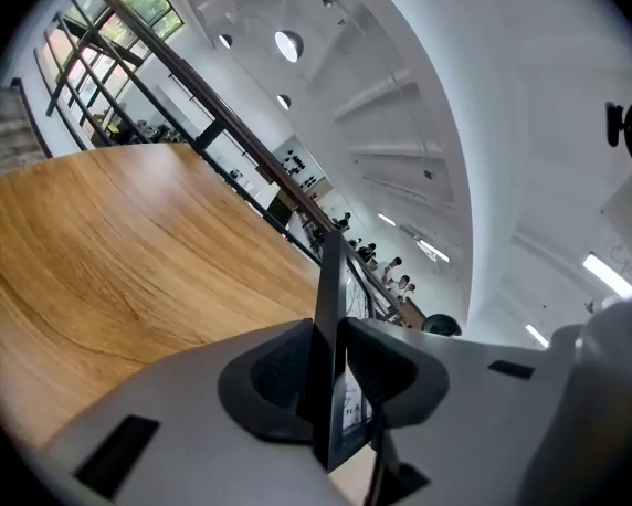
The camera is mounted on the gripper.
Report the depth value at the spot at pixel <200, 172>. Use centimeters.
49.8 cm

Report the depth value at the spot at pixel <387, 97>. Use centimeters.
224.5 cm

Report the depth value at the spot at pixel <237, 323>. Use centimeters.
28.6 cm

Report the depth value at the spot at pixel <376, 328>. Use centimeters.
8.4 cm

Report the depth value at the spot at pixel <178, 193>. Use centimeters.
34.3 cm

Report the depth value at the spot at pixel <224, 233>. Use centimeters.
43.5 cm

